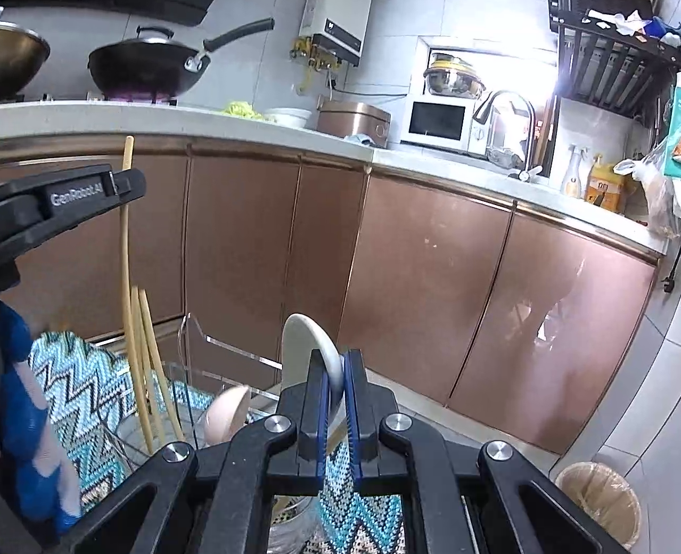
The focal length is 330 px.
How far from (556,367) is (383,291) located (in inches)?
22.88

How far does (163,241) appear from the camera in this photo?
50.0cm

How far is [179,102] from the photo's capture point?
2.973ft

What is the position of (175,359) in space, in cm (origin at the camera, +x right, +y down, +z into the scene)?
(-33.5, 16.9, 59.2)

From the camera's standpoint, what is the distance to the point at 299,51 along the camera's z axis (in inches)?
46.72

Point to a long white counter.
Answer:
[212, 123]

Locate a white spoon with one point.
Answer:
(308, 352)

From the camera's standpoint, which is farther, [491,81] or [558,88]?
[491,81]

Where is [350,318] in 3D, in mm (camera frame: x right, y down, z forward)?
(35, 142, 1111)

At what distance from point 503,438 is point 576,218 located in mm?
692

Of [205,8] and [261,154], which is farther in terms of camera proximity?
[205,8]

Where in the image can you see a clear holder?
[212,358]

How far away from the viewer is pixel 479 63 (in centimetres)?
117.4

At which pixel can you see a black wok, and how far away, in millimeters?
(143, 64), 491 millimeters

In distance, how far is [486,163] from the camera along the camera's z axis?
1.215m

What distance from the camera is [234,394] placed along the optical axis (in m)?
0.175

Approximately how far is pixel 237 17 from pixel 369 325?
4.145ft

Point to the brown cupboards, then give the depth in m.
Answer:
(424, 278), 0.930 m

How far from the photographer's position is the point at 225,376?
0.744m

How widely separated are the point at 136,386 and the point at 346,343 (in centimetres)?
100.3

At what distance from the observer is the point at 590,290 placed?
2.165ft

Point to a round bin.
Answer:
(597, 501)

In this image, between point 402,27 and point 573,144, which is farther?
point 402,27
